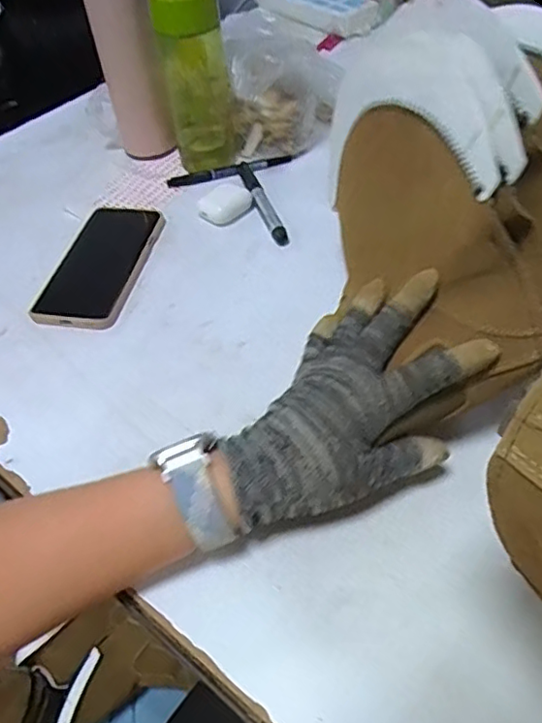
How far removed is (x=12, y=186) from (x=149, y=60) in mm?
217

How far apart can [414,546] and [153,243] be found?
38.7 centimetres

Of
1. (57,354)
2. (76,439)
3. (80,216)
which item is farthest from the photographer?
(80,216)

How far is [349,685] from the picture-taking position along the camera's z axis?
326 millimetres

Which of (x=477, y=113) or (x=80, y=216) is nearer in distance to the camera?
(x=477, y=113)

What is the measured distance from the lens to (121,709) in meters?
1.017

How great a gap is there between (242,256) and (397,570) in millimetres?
337

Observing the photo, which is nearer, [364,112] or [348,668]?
[348,668]

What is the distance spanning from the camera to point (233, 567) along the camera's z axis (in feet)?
1.243

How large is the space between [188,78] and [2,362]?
36.9 centimetres

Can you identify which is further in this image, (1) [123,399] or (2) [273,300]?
(2) [273,300]

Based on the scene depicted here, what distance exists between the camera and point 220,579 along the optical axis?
375 mm

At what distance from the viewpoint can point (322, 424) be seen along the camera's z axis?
1.146 ft

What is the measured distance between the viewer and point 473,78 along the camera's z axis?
344 mm

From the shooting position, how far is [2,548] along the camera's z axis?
1.047ft

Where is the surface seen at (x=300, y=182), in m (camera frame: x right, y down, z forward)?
(0.032, -0.196, 0.658)

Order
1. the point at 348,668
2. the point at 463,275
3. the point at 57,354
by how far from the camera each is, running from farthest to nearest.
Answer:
1. the point at 57,354
2. the point at 463,275
3. the point at 348,668

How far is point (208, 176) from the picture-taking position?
0.670m

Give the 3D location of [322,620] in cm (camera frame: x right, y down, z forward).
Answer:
(3.0, 15.2, 35.2)

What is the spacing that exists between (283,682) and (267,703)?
1.3 centimetres

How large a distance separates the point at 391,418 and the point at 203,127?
475 millimetres

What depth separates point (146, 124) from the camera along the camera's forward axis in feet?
2.291

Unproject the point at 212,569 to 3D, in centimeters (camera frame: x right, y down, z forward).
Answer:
(-3.7, 13.1, 37.8)
